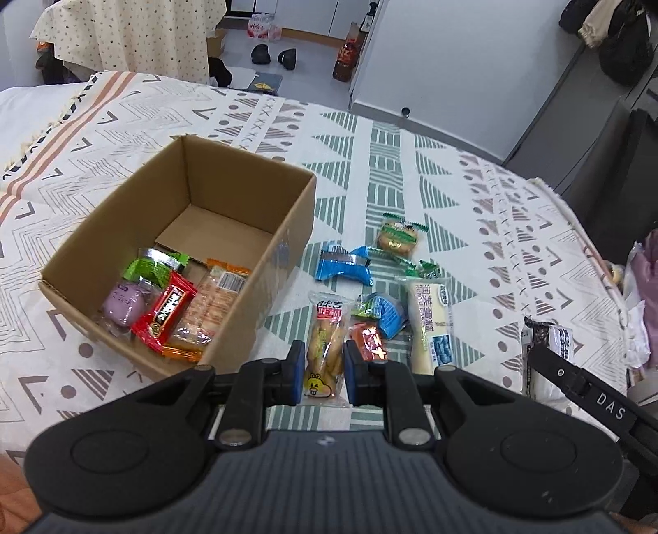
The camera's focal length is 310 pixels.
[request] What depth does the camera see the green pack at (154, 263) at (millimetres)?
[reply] roughly 251 mm
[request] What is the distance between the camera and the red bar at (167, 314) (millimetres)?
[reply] roughly 233 mm
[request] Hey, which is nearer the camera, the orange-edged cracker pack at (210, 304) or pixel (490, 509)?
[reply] pixel (490, 509)
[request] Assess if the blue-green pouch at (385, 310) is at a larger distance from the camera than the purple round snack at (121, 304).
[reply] yes
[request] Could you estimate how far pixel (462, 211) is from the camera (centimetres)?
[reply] roughly 44.2 cm
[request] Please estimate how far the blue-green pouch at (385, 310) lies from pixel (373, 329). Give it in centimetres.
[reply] roughly 2.3 cm
